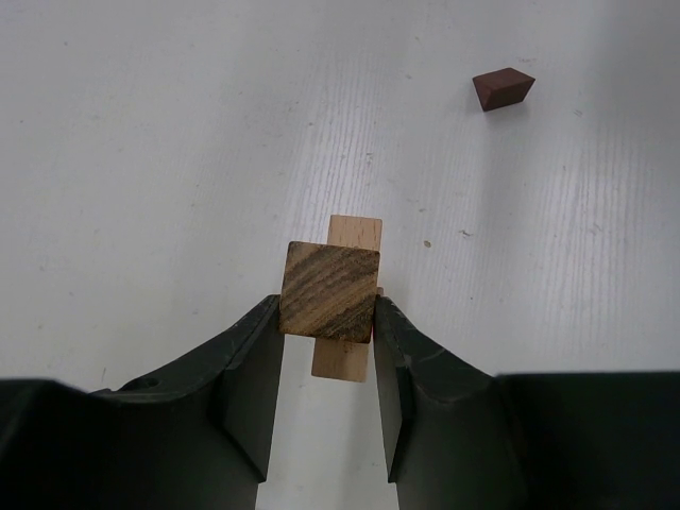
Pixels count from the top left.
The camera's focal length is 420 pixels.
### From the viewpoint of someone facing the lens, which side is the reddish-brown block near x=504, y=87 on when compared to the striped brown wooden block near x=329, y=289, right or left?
left

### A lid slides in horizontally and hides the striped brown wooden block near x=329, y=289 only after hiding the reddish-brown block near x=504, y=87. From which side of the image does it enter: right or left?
right

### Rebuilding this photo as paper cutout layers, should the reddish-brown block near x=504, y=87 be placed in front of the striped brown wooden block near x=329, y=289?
no

